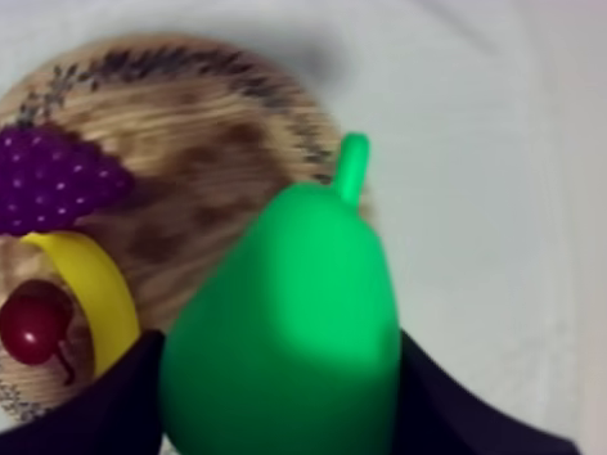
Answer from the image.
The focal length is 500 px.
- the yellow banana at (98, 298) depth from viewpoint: 296 millimeters
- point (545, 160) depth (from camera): 423 millimeters
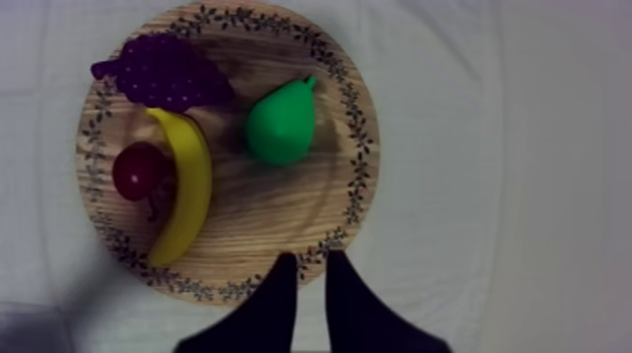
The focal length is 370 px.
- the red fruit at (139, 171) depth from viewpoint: 289 millimeters
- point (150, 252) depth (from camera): 319 millimeters
